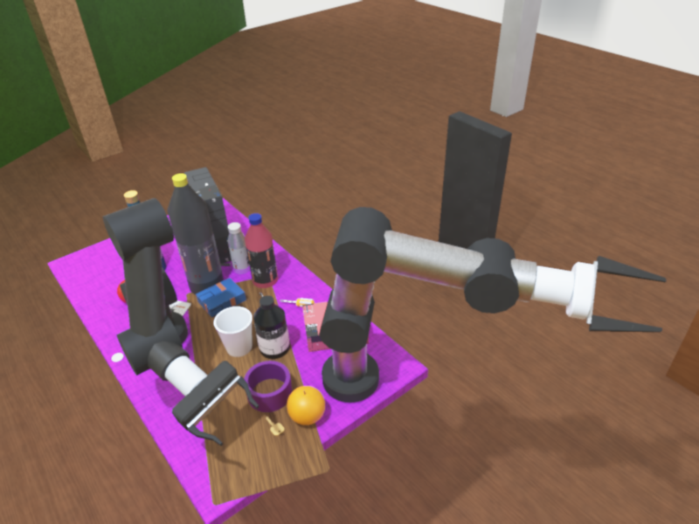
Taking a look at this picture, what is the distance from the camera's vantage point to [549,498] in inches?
69.72

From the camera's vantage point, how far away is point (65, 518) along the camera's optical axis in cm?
177.1

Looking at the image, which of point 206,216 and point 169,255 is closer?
point 206,216

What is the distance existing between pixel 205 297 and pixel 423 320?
1258 millimetres

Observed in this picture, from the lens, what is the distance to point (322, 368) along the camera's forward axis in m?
1.151

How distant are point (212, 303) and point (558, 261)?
6.219 ft

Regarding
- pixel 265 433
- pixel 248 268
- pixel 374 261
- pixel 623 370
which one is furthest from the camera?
pixel 623 370

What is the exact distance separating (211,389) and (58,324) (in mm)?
1825

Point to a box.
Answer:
(221,297)

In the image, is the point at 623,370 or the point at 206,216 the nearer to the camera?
the point at 206,216

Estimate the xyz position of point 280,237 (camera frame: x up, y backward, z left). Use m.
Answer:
(0.124, -2.900, 0.359)

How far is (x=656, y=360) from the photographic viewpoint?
2.190 meters

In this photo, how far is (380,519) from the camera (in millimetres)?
1736

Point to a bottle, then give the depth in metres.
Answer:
(238, 249), 1.399 metres

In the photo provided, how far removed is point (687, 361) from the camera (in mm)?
2027

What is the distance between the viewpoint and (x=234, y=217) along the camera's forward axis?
1.655m

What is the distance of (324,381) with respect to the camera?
3.700ft

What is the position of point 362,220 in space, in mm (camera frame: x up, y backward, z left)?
(68, -917, -21)

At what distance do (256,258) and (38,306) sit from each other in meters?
1.713
